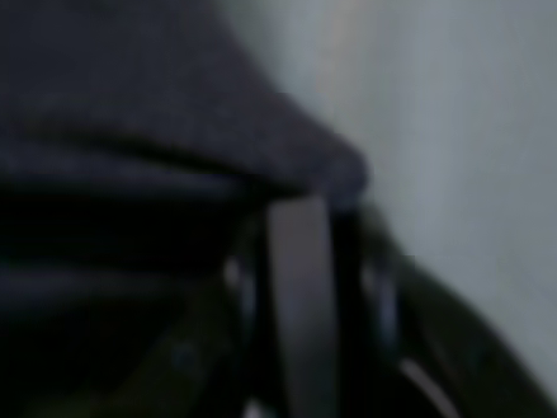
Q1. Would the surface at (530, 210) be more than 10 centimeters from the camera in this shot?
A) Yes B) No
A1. A)

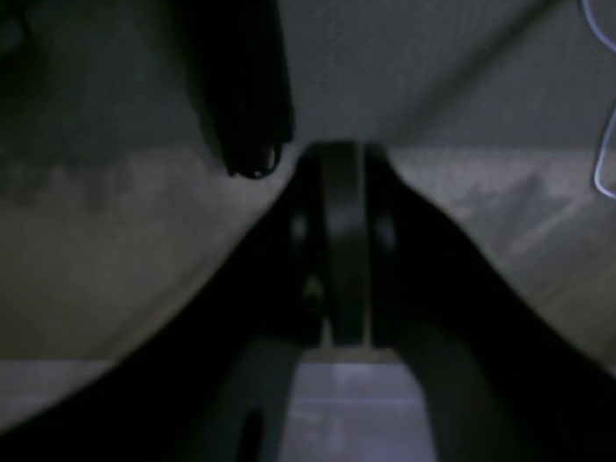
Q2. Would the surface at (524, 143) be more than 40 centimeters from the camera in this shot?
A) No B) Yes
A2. B)

